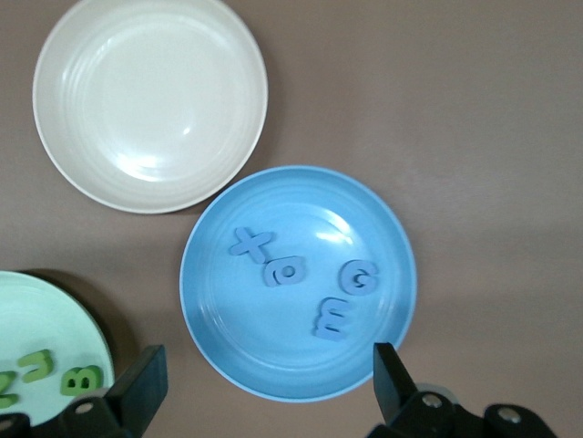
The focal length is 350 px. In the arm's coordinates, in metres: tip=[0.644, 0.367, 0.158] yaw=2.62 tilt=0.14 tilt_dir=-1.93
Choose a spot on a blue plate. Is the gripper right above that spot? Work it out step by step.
Blue plate: at (298, 278)
Spot straight below the gripper: (284, 290)
Offset right in the image ≈ 0.014 m
Offset up in the image ≈ 0.012 m
Image right, in the arm's axes = (cos(yaw), sin(yaw)) = (cos(2.62), sin(2.62)) = (-0.867, 0.498)
Image up, in the arm's axes = (-sin(yaw), cos(yaw)) = (-0.498, -0.867)
Move = offset right · image right + offset up · image up = 0.014 · (-0.867, 0.498) + 0.012 · (-0.498, -0.867) = (-0.018, -0.003) m
Target = tip + move = (0.644, 0.367) + (-0.018, -0.003) = (0.626, 0.364) m
Length of the move = √((-0.018)² + (-0.003)²) = 0.018 m
Lined up (within 0.02 m)? 0.018 < 0.02, so yes
